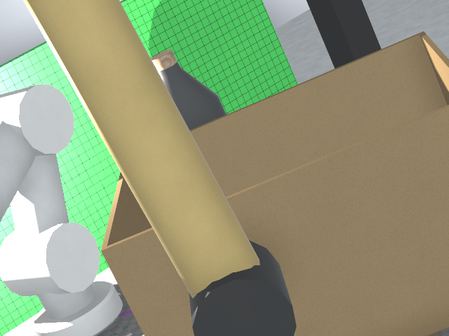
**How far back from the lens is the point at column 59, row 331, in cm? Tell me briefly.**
The camera sees the point at column 59, row 331 at a depth of 149.3 cm.

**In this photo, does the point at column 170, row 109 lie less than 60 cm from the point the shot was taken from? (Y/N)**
N

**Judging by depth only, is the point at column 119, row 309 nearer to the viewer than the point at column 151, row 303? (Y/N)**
N

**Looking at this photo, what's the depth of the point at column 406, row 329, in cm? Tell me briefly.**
The camera sees the point at column 406, row 329 at a depth of 114.3 cm.

